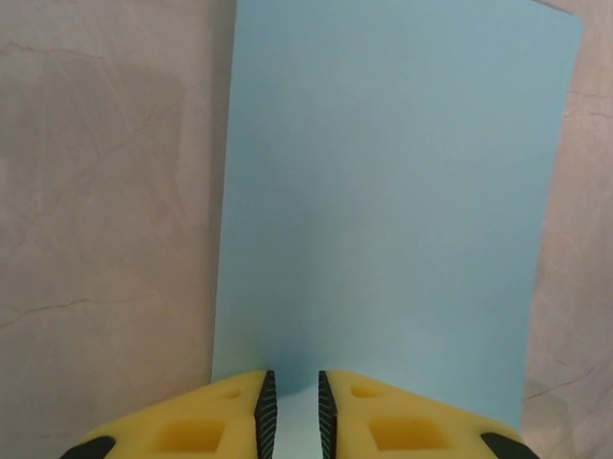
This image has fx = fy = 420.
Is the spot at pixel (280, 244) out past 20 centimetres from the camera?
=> no
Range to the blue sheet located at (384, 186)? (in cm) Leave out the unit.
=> 9.4
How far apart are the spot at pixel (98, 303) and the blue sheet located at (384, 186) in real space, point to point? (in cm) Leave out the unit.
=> 6.3
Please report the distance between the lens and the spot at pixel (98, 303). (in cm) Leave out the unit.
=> 7.4
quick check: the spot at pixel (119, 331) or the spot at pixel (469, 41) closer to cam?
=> spot at pixel (119, 331)
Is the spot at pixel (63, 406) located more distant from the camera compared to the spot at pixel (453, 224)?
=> no
